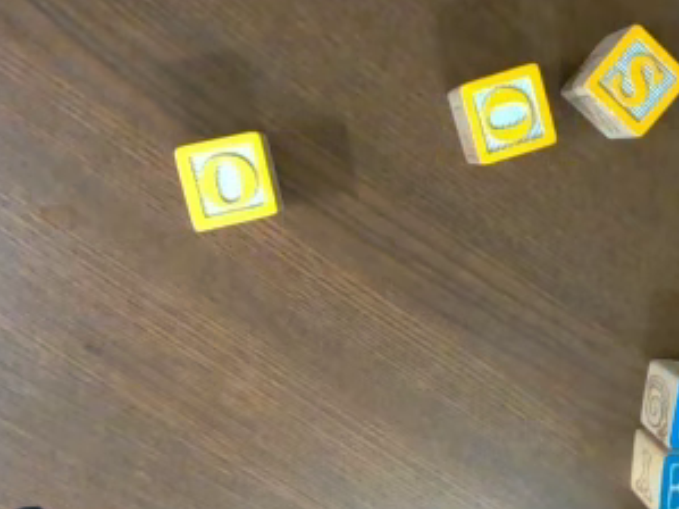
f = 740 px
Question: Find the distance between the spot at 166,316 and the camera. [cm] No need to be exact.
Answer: 31

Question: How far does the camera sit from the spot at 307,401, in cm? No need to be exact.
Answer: 31

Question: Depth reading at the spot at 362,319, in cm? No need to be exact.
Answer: 31

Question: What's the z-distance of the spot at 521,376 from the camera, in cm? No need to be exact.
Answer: 31

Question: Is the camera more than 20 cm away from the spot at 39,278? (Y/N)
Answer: Y

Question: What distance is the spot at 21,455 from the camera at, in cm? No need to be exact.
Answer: 31

